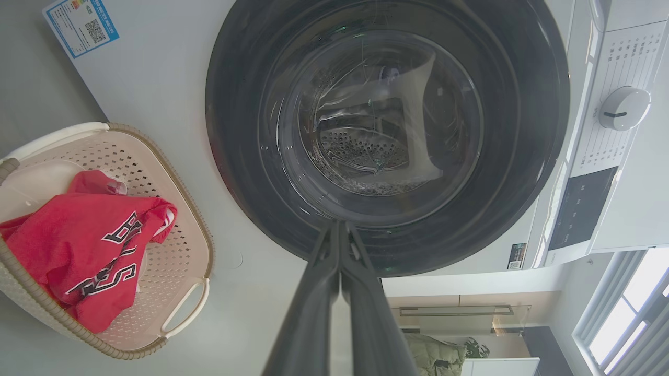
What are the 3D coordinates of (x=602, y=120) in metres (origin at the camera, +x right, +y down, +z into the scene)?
(0.314, -0.096, 0.283)

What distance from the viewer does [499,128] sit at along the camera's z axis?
29.7 cm

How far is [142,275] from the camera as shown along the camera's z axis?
0.416 meters

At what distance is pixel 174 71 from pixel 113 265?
269mm

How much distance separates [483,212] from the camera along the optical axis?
34.0 cm

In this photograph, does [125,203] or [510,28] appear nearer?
[510,28]

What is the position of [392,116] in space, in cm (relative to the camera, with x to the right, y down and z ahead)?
(8.4, -12.6, 37.4)

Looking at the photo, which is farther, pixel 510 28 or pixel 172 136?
pixel 172 136

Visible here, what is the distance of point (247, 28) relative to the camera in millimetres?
268

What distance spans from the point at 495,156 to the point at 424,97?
120mm

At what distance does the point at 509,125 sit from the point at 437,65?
111mm

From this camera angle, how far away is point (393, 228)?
1.365ft

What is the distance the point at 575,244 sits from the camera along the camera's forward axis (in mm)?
402

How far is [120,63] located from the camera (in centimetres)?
31.3

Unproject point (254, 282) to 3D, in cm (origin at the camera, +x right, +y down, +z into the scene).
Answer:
(-16.9, 16.7, 52.9)

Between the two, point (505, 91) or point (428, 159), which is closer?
point (505, 91)

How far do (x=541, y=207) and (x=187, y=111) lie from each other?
51.8 centimetres

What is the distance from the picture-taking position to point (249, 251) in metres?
0.480

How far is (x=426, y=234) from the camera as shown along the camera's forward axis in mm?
394

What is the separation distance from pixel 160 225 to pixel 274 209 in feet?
0.557

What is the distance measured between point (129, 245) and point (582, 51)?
0.600m
